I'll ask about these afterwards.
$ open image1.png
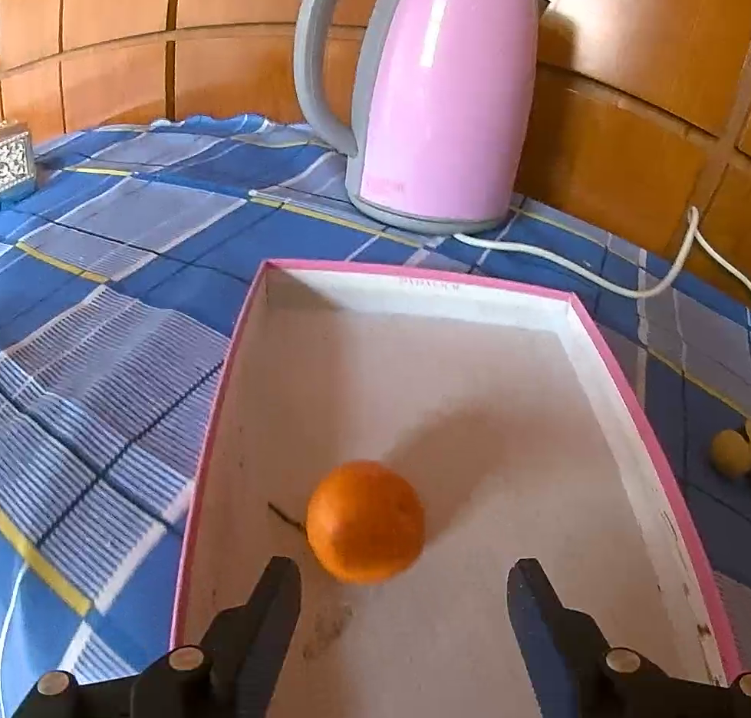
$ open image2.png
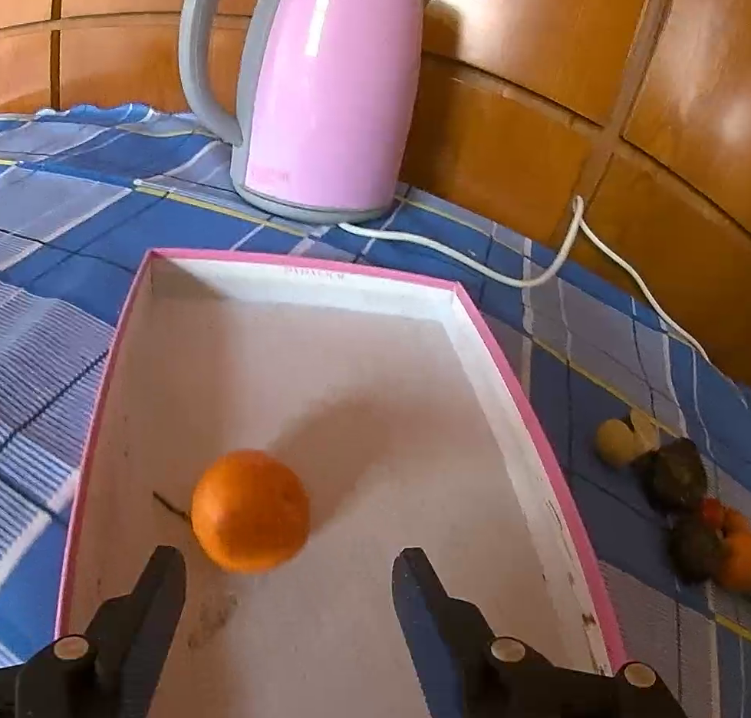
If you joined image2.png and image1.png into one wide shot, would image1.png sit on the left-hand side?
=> yes
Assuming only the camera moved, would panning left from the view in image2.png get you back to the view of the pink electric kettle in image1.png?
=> yes
